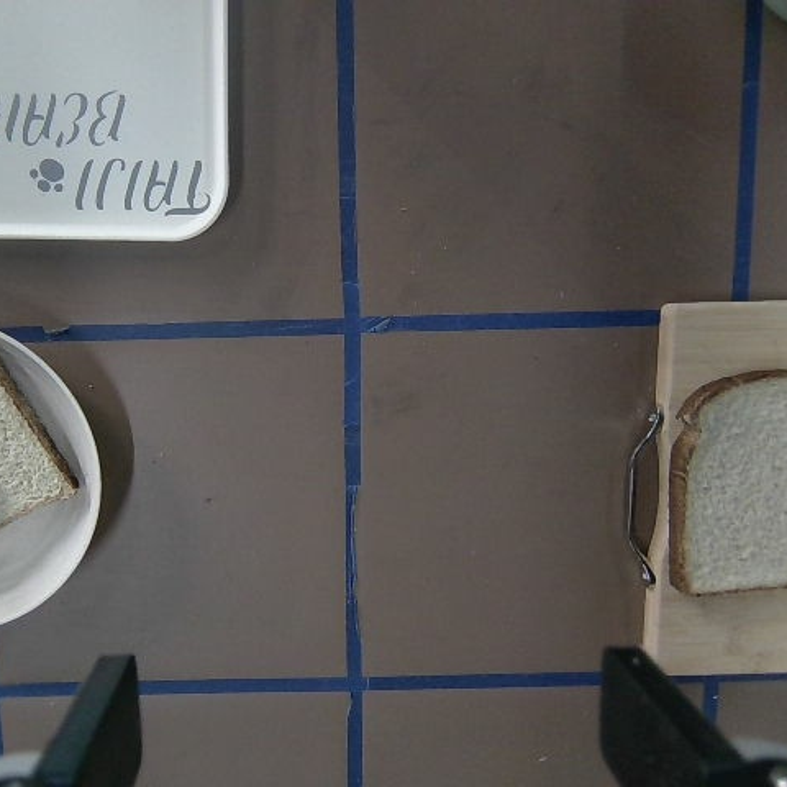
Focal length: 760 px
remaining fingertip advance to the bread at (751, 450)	29.5 cm.
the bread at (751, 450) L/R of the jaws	Right.
